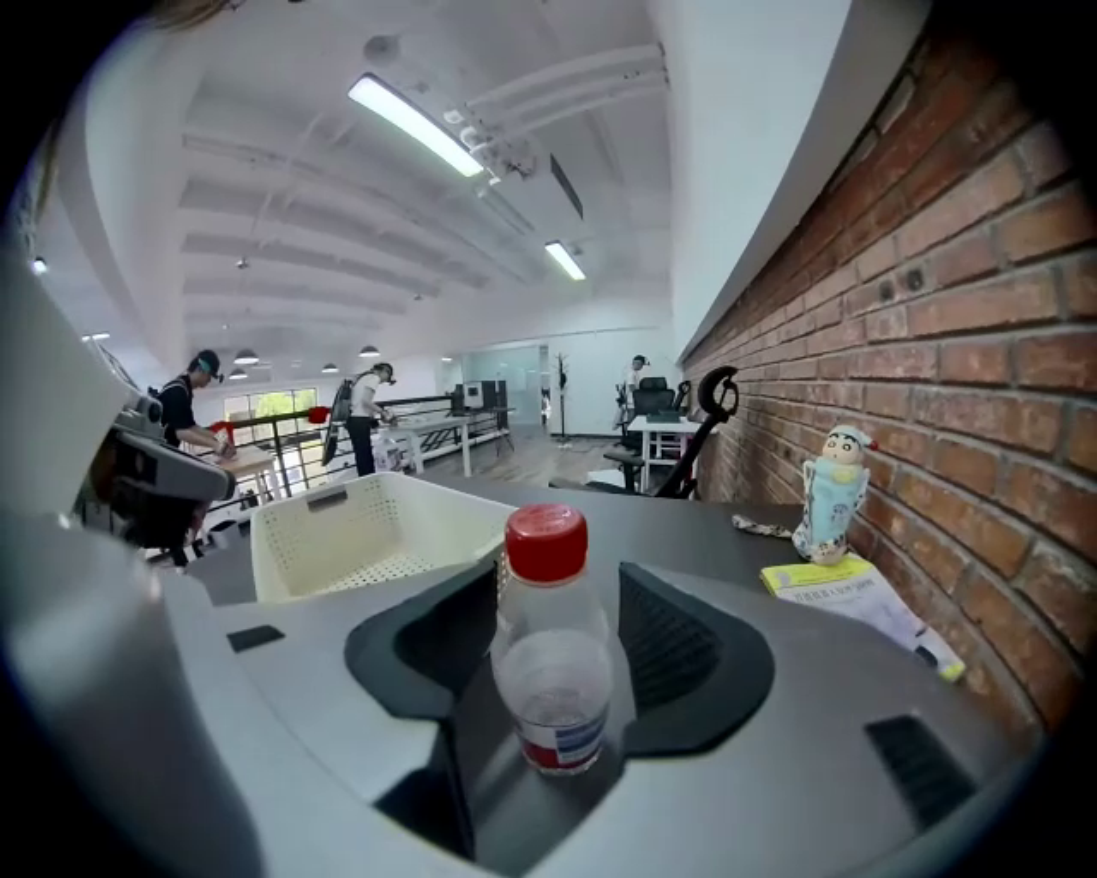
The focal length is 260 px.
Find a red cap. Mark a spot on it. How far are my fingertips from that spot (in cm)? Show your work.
Where the fingertips would meet: pixel (536, 558), depth ~ 10.7 cm
Red cap: pixel (545, 535), depth ~ 8.7 cm
Ahead = object depth - fingertip depth = 8.7 - 10.7 = -2.0 cm
Right of the fingertips ~ 0.5 cm
Down from the fingertips ~ -1.8 cm
Distance = sqrt(ahead**2 + right**2 + down**2) = sqrt((-2.0)**2 + 0.5**2 + (-1.8)**2) = 2.7 cm
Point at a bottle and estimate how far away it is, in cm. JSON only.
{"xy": [551, 568], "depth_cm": 8.7}
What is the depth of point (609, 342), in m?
4.731
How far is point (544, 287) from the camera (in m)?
5.004
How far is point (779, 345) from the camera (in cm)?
65.4
